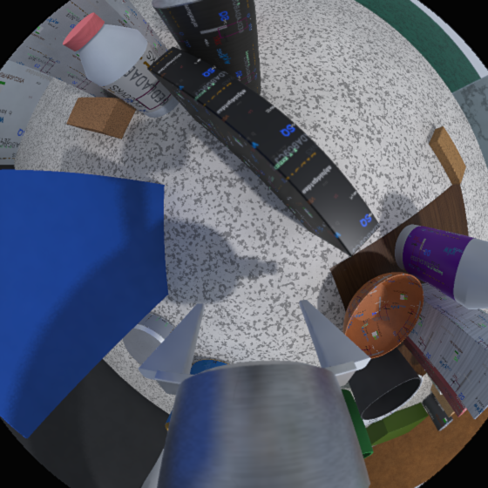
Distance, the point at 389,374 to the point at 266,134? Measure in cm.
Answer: 26.4
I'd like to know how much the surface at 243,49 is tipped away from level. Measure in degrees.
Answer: 90
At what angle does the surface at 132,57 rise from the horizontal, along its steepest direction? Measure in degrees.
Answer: 90
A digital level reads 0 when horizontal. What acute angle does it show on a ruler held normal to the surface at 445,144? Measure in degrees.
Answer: 89
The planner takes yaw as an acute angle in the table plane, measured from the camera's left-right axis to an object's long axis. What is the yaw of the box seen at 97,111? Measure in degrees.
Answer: 26
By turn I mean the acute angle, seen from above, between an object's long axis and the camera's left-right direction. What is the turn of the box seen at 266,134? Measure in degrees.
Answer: 46
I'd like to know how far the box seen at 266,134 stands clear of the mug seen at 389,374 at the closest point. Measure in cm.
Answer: 19.2
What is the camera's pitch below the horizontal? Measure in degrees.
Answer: 77
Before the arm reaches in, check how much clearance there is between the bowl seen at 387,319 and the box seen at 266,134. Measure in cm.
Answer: 6.4
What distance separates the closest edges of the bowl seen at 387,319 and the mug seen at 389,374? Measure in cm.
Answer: 3.4
